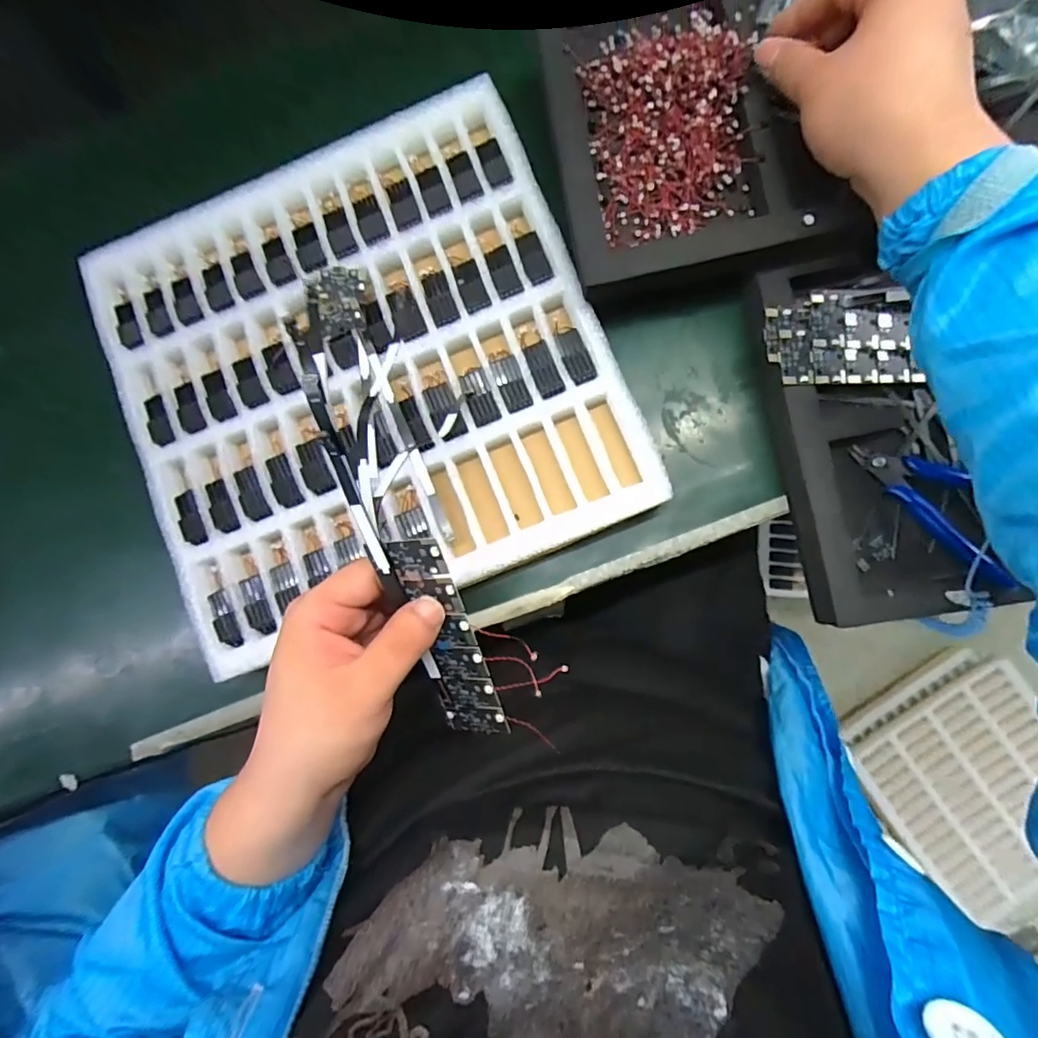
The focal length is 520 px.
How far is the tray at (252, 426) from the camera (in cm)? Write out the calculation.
Endpoints: (144, 476), (582, 289)
Actual span ≈ 34.9 cm
Apparent span = √((582 − 144)² + (476 − 289)²) = 476 px
Distance = focal length × actual span ÷ apparent span = 520 × 34.9 ÷ 476 = 38.1 cm
